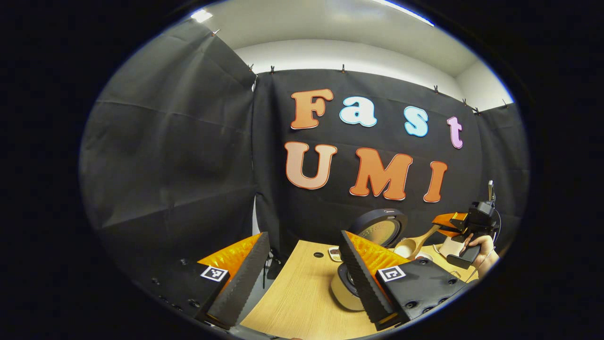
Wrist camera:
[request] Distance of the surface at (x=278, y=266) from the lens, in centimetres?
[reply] About 112 centimetres from the camera.
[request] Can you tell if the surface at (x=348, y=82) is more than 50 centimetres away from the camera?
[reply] yes
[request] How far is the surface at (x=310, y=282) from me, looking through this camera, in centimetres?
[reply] Close to 48 centimetres.
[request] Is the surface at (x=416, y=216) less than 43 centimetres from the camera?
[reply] no
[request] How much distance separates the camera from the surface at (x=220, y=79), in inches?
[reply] 23 inches from the camera.
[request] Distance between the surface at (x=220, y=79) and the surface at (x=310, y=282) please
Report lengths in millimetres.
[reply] Just about 1225 millimetres.
